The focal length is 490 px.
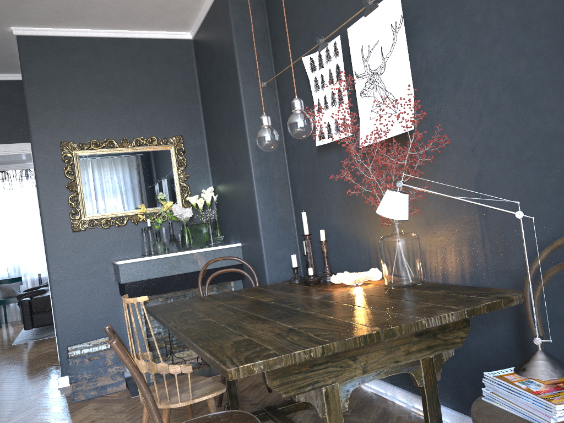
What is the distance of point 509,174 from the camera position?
74.5 inches

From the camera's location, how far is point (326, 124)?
295 cm

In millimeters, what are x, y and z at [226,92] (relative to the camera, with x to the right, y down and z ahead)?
(-453, -1025, 3957)

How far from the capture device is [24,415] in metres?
3.42

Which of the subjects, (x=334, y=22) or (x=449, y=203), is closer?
(x=449, y=203)

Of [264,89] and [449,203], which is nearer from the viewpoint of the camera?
[449,203]

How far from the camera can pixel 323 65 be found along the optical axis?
2899 millimetres

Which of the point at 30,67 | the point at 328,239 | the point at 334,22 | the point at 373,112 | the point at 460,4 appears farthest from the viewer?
the point at 30,67

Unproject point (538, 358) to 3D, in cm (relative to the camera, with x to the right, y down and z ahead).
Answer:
(77, 42, 146)

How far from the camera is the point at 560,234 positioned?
173 centimetres

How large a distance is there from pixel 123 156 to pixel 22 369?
7.96ft

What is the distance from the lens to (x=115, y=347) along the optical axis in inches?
56.4

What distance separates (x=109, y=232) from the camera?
426 centimetres

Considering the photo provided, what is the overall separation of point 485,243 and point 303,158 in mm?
1693

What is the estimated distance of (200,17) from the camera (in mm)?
4286

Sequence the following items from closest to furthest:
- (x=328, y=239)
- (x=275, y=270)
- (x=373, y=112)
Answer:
(x=373, y=112) < (x=328, y=239) < (x=275, y=270)

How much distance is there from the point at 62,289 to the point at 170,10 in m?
2.52

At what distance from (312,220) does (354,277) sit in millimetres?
1148

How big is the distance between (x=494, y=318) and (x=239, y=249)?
2.39 metres

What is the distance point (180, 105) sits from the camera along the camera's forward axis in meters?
4.58

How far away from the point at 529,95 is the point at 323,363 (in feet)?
3.97

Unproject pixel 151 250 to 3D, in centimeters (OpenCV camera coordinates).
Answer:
(-112, 27, 418)

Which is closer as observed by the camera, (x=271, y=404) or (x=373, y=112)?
(x=373, y=112)
